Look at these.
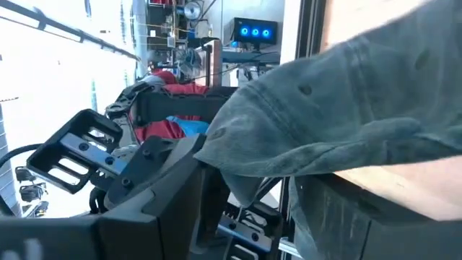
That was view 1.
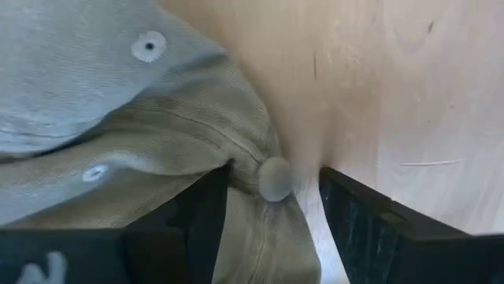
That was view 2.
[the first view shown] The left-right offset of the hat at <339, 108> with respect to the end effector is 4 centimetres right.
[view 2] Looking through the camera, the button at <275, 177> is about 9 centimetres away.
